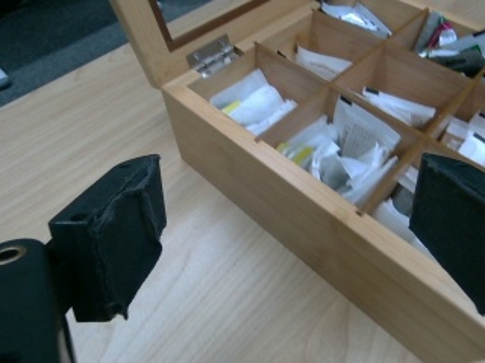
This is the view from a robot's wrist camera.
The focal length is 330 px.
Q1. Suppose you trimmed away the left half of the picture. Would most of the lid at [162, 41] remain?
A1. No

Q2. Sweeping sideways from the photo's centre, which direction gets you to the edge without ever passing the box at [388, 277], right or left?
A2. Left

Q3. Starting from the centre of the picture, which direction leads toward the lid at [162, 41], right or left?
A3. Left

